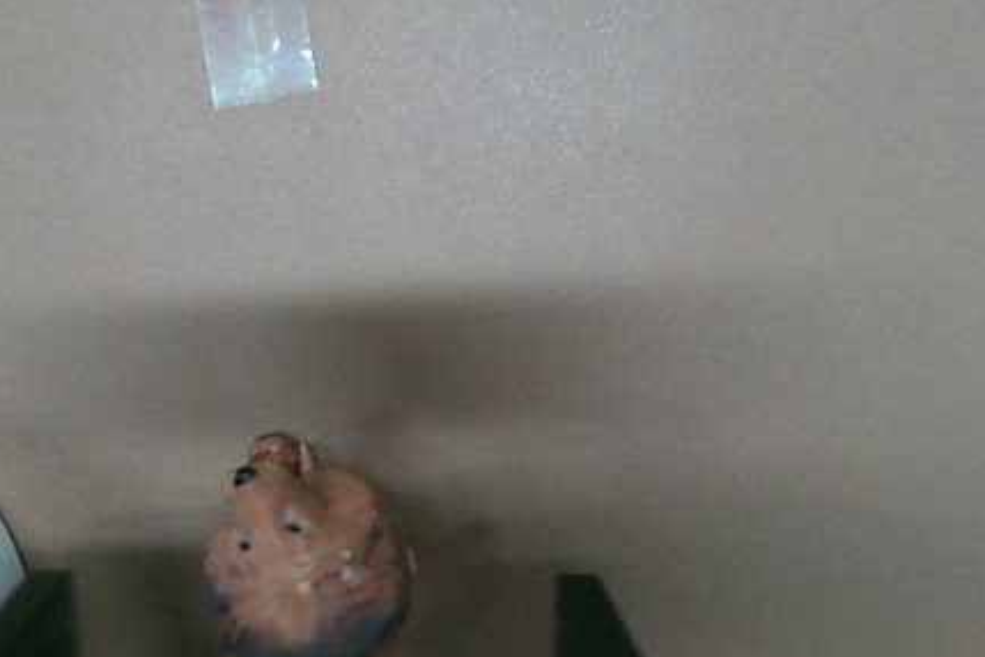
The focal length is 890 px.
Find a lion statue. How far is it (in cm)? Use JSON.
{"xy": [304, 621], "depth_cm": 14.2}
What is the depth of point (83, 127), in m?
0.204
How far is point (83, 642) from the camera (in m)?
0.214
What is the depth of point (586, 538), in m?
0.205
